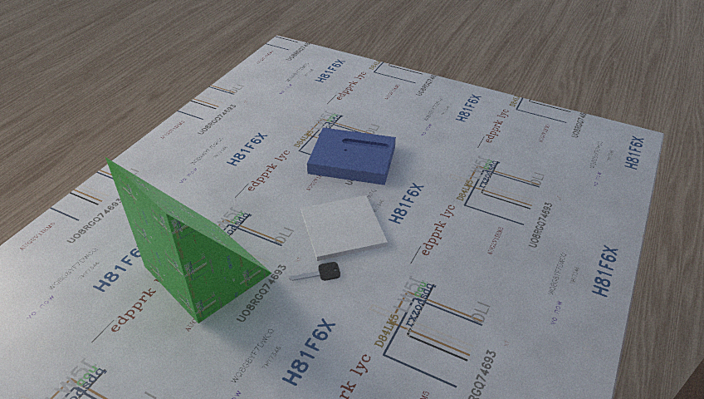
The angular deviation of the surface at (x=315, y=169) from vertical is 1 deg.
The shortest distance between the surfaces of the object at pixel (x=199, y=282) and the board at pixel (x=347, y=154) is 134 mm.
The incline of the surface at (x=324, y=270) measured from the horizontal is 1 deg.
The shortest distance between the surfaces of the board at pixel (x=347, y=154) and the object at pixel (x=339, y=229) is 31 mm.
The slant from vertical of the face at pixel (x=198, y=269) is 0 deg.
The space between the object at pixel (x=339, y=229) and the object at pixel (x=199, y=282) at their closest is 49 mm.
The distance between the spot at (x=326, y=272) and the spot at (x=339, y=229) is 60 mm.
